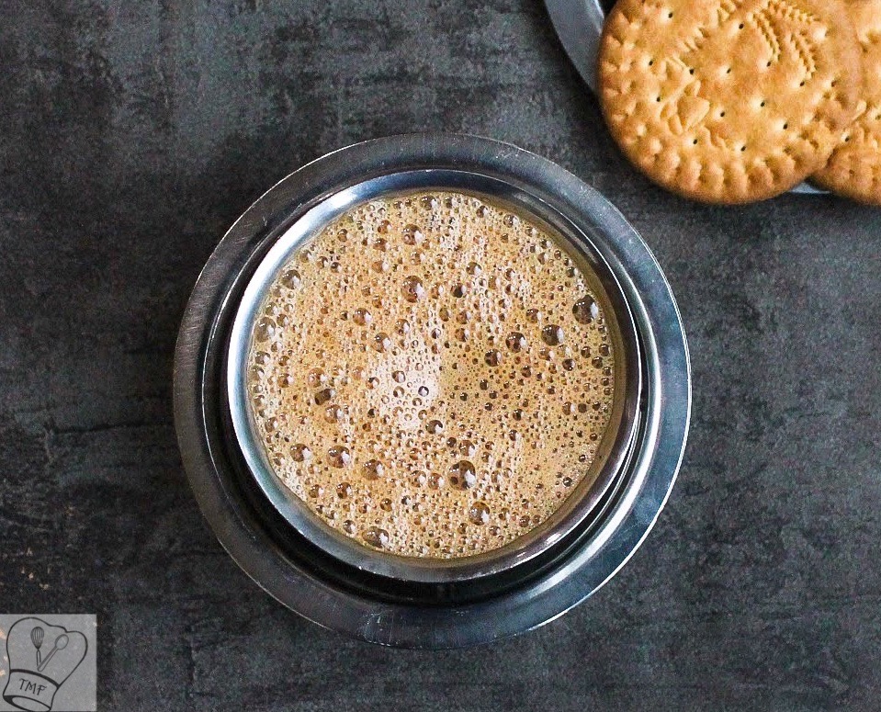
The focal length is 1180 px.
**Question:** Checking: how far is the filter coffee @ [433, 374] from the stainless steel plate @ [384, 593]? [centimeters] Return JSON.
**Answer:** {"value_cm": 4.7}

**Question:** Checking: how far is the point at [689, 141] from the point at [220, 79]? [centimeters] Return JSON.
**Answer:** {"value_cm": 10.6}

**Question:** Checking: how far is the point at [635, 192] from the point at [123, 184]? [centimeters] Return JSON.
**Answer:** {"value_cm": 11.6}

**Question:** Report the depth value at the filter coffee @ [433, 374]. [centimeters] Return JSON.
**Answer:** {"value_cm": 23.9}

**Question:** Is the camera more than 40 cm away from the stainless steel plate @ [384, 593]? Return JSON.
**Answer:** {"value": false}

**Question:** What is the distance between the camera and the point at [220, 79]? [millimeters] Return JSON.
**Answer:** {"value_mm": 267}

